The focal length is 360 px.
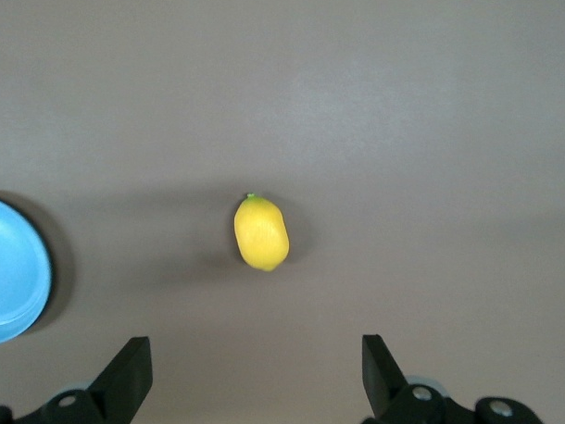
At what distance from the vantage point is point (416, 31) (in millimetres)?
417

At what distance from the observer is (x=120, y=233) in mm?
462

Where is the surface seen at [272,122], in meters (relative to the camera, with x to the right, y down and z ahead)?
(-0.012, -0.109, 0.436)

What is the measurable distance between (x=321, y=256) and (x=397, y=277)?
0.340 feet

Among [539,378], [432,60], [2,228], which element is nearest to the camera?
[432,60]

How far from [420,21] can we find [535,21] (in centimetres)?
13.4

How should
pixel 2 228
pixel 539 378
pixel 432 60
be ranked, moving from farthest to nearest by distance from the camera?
pixel 539 378 > pixel 2 228 > pixel 432 60

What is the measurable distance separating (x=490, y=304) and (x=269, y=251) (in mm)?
309

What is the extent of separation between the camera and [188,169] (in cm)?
44.7

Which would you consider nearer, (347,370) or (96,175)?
(96,175)

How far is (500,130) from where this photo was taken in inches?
17.17

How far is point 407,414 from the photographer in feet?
0.312

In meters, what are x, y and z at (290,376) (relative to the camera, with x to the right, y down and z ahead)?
(0.011, 0.228, 0.496)

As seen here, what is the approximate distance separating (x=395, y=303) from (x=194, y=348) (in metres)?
0.279

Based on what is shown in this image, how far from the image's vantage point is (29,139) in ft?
1.449

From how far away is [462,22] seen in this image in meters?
0.415

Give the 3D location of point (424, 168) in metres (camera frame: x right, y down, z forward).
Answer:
(0.177, -0.054, 0.444)

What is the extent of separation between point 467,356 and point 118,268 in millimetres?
486

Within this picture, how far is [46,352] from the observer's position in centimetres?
49.2

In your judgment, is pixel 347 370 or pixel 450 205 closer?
pixel 450 205

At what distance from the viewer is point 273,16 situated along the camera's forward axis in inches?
16.36

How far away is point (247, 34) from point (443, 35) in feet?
0.755

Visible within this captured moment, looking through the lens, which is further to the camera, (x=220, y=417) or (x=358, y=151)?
(x=220, y=417)
